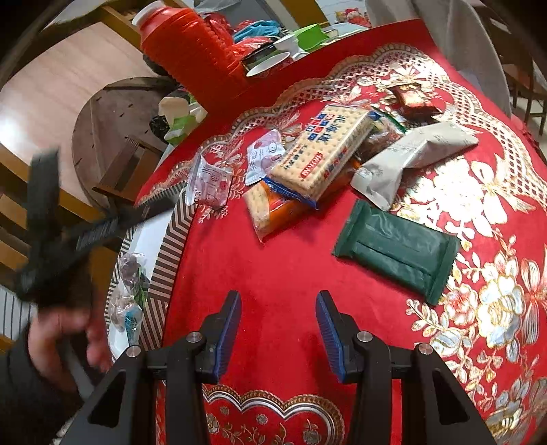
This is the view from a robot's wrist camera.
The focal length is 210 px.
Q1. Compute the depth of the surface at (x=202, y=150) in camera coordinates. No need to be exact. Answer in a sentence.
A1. The camera sees the surface at (x=202, y=150) at a depth of 400 mm.

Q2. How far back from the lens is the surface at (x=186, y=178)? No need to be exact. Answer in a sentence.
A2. Relative to the camera, the surface at (x=186, y=178) sits at a depth of 394 mm.

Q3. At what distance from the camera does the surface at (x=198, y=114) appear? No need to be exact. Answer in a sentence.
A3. Looking through the camera, the surface at (x=198, y=114) is about 401 mm away.

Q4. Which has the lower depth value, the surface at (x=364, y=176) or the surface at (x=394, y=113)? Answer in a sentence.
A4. In the comparison between the surface at (x=364, y=176) and the surface at (x=394, y=113), the closer to the camera is the surface at (x=364, y=176).

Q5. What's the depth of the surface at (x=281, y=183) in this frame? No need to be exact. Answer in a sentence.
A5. The surface at (x=281, y=183) has a depth from the camera of 186 mm.

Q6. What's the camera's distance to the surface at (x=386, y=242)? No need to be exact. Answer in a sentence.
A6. The distance between the lens and the surface at (x=386, y=242) is 142 mm.

